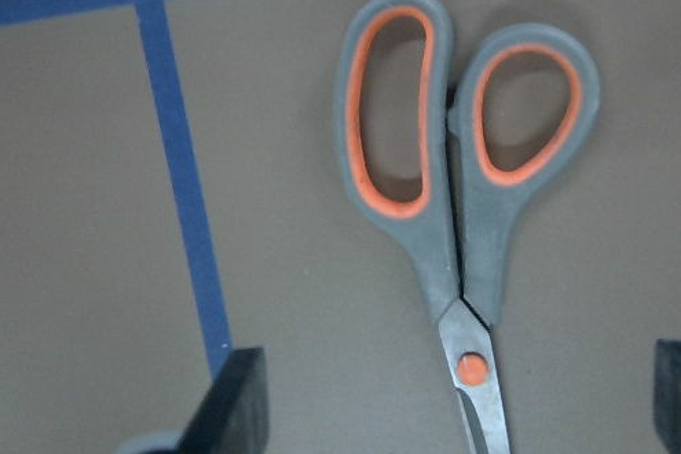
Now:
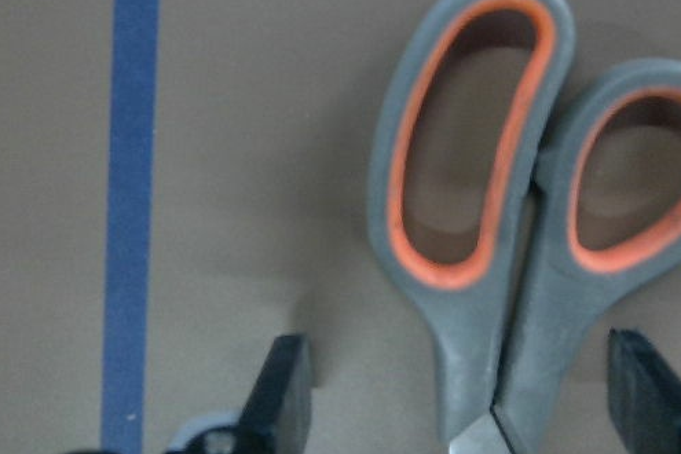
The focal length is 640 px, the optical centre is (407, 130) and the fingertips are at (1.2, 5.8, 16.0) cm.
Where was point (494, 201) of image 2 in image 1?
[422, 151]
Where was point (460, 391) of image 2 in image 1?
[433, 288]
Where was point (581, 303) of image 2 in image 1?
[500, 209]
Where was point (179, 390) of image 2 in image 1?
[251, 322]
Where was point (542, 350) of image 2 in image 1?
[481, 248]
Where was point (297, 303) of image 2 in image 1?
[315, 250]
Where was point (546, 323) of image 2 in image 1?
[480, 229]
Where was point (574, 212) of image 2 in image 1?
[481, 147]
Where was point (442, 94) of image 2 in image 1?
[377, 82]
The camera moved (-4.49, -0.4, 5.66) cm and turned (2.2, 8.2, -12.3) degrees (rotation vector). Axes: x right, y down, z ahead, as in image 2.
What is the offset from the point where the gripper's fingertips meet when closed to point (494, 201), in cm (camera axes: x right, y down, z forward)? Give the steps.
Match in image 1: (422, 151)
Lens distortion: small
Without the rotation = (422, 151) rotated by (-2.2, -8.2, 12.3) degrees = (323, 169)
Parallax in x = 323 − 494 = -171 px
Pixels from centre = 323 − 407 = -84 px
Depth = (focal length × move right − pixels from centre × move ahead) / parallax = (640 × (-4.49) − (-84) × 5.66) / (-171) = (-2873.6 − (-475.44)) / (-171) = -2398.16 / (-171) = 14.0 cm
Right of the camera = (x − centre x) × depth / focal length = (494 − 407) × 14.0 / 640 = 1.9 cm
Down from the camera = (y − centre y) × depth / focal length = (201 − 130) × 14.0 / 640 = 1.6 cm
Offset = (right, down, depth) − fingertips = (1.9, 1.6, 14.0) − (1.2, 5.8, 16.0) = (0.7, -4.2, -2.0) cm
Between the fingers? no
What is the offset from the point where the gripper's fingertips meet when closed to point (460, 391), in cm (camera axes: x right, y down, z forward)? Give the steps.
Match in image 1: (433, 288)
Lens distortion: small
Without the rotation = (433, 288) rotated by (-2.2, -8.2, 12.3) degrees = (304, 308)
Parallax in x = 304 − 460 = -156 px
Pixels from centre = 304 − 407 = -103 px
Depth = (focal length × move right − pixels from centre × move ahead) / parallax = (640 × (-4.49) − (-103) × 5.66) / (-156) = (-2873.6 − (-582.98)) / (-156) = -2290.62 / (-156) = 14.7 cm
Right of the camera = (x − centre x) × depth / focal length = (460 − 407) × 14.7 / 640 = 1.2 cm
Down from the camera = (y − centre y) × depth / focal length = (391 − 130) × 14.7 / 640 = 6.0 cm
Offset = (right, down, depth) − fingertips = (1.2, 6.0, 14.7) − (1.2, 5.8, 16.0) = (0.0, 0.2, -1.3) cm
Between the fingers? yes
